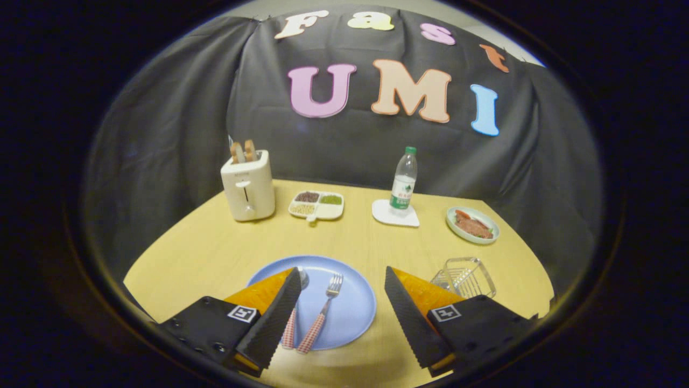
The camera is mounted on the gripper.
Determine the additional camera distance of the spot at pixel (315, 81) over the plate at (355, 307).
About 30.4 centimetres further away.
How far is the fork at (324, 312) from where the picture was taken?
Depth: 22.5 centimetres.
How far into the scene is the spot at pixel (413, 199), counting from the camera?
64.0 centimetres, roughly.
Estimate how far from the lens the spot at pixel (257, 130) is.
67.5 centimetres or so.
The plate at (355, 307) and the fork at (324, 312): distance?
Estimated: 5.2 centimetres.
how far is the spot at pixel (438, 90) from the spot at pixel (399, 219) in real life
I'd say 60.2 centimetres.
